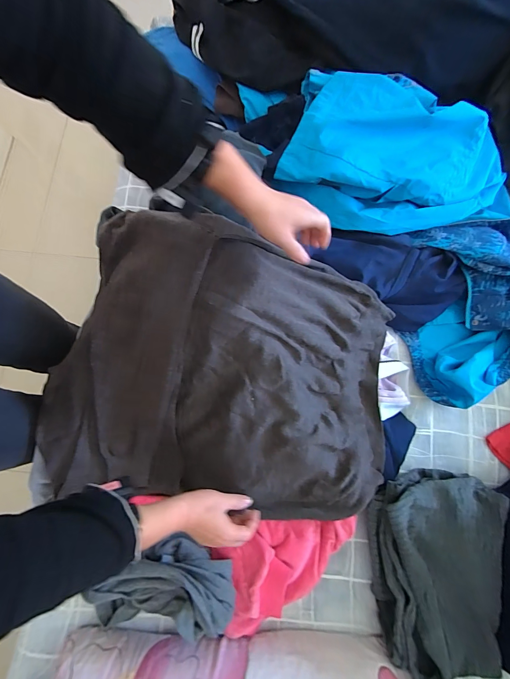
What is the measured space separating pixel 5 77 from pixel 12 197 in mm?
1184

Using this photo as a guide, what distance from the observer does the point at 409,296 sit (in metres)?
0.614

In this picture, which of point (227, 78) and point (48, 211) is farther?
point (48, 211)

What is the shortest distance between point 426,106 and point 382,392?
1.634 feet

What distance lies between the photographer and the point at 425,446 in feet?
2.013

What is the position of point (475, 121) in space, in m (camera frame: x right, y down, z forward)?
(0.364, -0.362, 0.511)

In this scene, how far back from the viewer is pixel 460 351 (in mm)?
635

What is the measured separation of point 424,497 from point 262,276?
467 mm

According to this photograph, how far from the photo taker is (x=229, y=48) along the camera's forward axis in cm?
61.6

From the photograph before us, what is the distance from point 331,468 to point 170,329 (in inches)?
13.60

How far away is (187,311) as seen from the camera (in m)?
0.440

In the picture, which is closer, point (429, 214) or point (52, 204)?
point (429, 214)

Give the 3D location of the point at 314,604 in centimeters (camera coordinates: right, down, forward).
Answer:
(10.8, 48.1, 56.0)

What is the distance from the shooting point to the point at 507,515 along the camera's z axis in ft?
1.706

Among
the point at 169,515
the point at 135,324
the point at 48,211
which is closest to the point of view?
the point at 169,515

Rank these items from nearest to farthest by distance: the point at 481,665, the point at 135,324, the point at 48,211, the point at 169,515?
the point at 169,515, the point at 135,324, the point at 481,665, the point at 48,211

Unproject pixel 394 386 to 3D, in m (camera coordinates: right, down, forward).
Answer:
(0.262, 0.088, 0.579)

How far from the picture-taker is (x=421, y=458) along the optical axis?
0.608m

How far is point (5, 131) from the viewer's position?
112.3cm

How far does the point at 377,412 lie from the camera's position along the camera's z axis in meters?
0.571

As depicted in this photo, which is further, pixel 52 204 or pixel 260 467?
pixel 52 204

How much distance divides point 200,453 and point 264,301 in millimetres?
278

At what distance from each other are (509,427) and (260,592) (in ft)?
1.841
